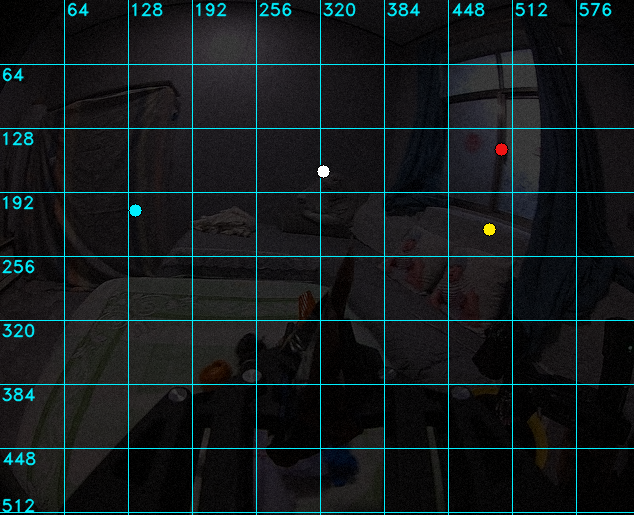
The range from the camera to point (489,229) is 1.1 metres.
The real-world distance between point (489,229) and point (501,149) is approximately 0.8 metres.
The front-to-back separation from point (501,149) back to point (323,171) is 1.0 metres.
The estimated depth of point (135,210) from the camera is 1.4 metres.
